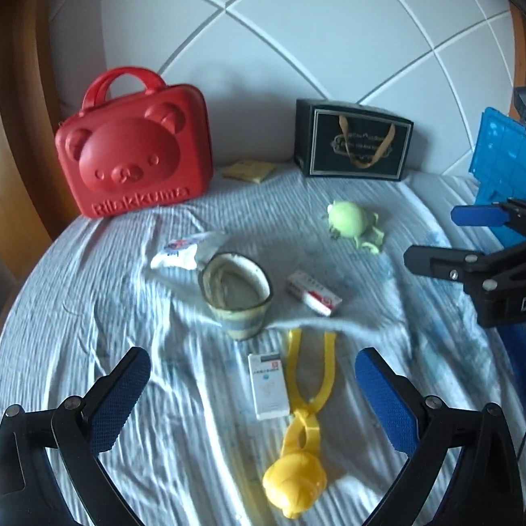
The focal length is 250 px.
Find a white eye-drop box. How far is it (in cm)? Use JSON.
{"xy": [270, 399], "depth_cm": 20.2}
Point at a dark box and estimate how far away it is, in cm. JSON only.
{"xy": [319, 141], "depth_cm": 48.4}
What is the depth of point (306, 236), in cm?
39.9
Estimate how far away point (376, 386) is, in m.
0.088
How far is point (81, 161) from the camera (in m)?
0.337
